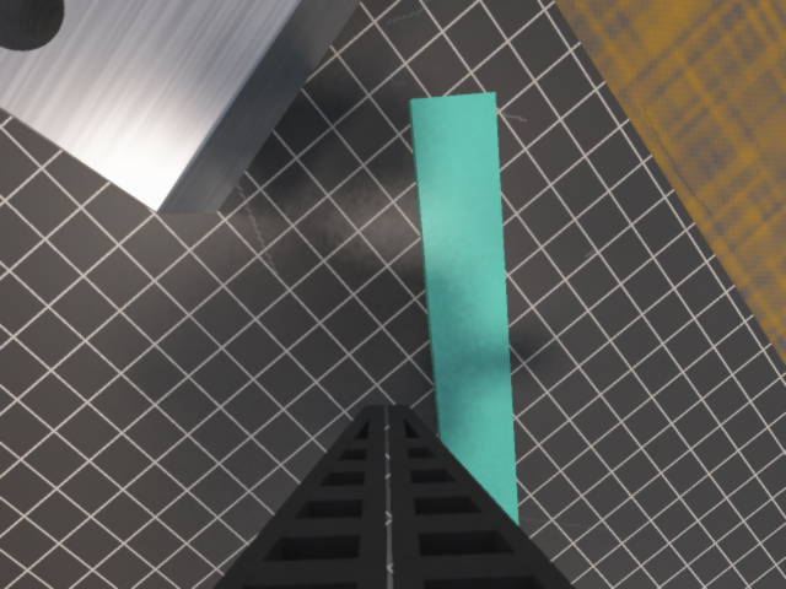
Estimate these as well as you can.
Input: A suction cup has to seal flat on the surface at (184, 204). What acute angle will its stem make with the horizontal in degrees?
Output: 0
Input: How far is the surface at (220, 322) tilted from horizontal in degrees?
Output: 0
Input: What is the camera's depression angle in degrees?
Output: 78
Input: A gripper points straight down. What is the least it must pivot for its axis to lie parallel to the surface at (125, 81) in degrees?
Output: 90
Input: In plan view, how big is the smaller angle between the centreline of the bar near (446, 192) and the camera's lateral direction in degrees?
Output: 84
